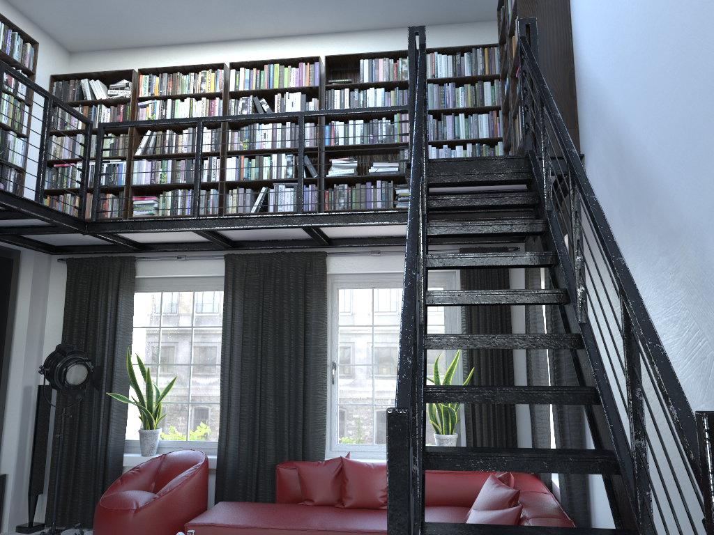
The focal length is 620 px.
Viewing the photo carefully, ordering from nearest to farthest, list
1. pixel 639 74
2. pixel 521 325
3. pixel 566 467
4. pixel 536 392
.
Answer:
pixel 566 467
pixel 536 392
pixel 639 74
pixel 521 325

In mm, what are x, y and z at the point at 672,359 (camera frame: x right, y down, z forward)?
(1061, 392, 2077)

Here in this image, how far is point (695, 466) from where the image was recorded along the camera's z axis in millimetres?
1140

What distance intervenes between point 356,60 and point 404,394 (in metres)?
4.76

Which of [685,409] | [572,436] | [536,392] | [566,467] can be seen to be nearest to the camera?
[685,409]

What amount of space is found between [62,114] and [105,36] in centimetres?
87

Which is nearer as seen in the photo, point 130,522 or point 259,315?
point 130,522

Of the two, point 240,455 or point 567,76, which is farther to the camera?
point 240,455

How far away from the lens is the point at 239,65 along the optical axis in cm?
577

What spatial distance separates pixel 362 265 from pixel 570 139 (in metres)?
3.30

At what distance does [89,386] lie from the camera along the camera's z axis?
5.52 metres

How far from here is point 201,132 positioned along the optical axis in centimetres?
492

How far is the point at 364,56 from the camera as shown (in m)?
5.60

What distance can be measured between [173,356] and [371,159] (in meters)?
2.58

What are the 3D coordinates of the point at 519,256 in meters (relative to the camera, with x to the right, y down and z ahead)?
(0.68, 0.06, 2.57)

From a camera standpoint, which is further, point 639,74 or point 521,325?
point 521,325

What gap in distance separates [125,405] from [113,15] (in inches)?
139

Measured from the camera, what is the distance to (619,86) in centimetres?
261

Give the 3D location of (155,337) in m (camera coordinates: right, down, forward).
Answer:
(-1.88, 0.89, 5.78)

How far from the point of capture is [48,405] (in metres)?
5.48

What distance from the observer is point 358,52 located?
587 cm

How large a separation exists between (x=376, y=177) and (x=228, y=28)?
81.7 inches

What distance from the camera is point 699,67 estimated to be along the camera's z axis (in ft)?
5.89
